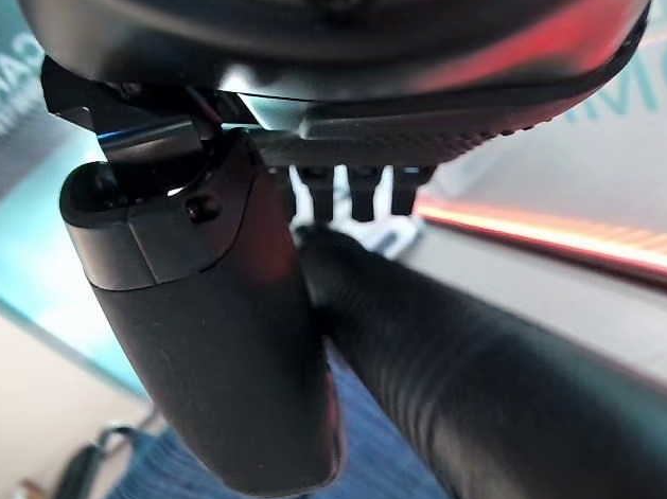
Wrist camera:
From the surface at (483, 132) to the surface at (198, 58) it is two inches.
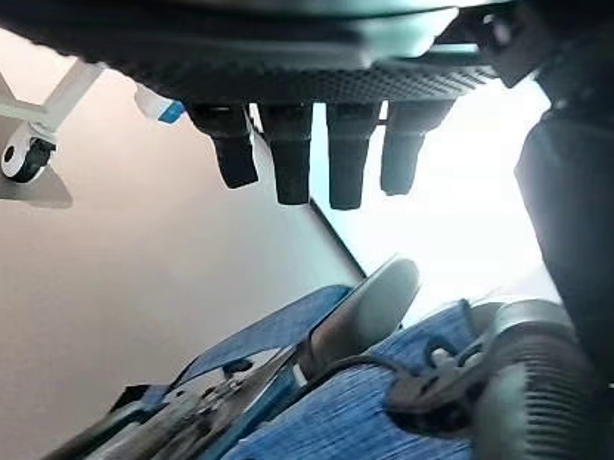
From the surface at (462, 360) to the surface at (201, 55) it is four inches.
